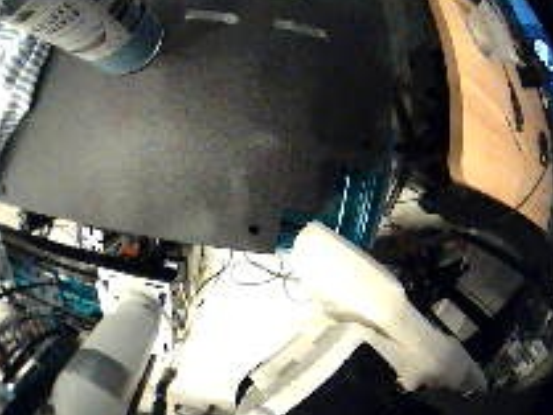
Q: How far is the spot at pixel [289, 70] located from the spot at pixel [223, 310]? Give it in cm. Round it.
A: 120 centimetres.
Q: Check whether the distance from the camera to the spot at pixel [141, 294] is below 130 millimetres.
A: Nope.
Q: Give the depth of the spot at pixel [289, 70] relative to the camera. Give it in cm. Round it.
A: 15 centimetres.
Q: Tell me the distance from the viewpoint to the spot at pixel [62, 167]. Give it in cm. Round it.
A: 13 centimetres.
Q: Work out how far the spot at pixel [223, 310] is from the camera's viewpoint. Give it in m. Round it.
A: 1.06 metres.
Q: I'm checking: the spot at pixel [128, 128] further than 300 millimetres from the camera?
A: Nope.
